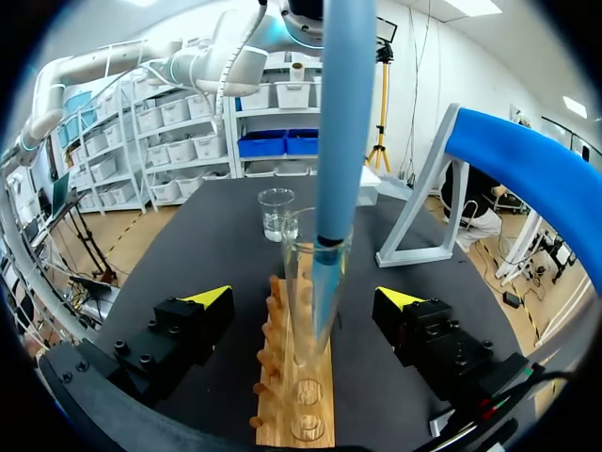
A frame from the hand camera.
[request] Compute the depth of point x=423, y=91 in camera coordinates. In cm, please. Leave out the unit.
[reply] 177.2
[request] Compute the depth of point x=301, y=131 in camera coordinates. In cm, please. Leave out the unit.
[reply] 204.8
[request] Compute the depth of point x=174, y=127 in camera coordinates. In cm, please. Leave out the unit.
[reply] 147.7
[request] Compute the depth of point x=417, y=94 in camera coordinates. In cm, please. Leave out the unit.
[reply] 180.2
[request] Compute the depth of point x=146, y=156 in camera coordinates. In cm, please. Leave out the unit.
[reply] 187.2
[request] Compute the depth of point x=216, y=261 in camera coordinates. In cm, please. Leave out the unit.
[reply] 32.2
